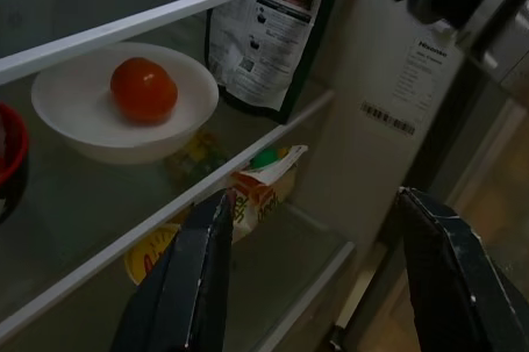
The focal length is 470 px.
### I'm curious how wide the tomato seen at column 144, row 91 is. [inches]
roughly 2.5 in

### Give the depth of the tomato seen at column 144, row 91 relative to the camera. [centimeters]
Looks like 43.2 cm.

